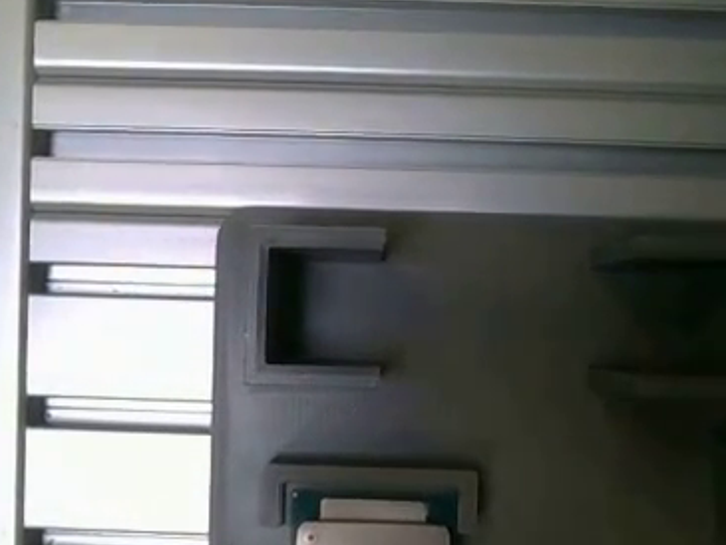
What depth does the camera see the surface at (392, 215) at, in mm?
228 mm.

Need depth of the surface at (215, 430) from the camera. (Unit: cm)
About 22.1 cm from the camera.

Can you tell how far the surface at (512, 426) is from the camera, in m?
The surface at (512, 426) sits about 0.222 m away.

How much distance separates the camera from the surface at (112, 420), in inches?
Looks like 9.0 in.

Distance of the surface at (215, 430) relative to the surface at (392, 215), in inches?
Best guess: 3.1 in.

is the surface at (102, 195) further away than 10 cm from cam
yep

